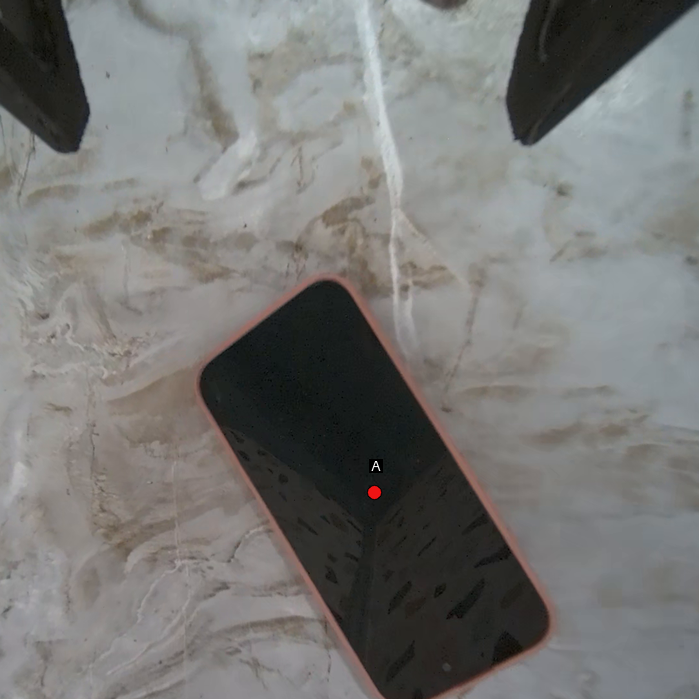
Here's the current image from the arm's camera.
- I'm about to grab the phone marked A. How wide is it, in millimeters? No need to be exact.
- 75 millimetres
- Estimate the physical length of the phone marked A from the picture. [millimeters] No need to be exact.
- 150 millimetres
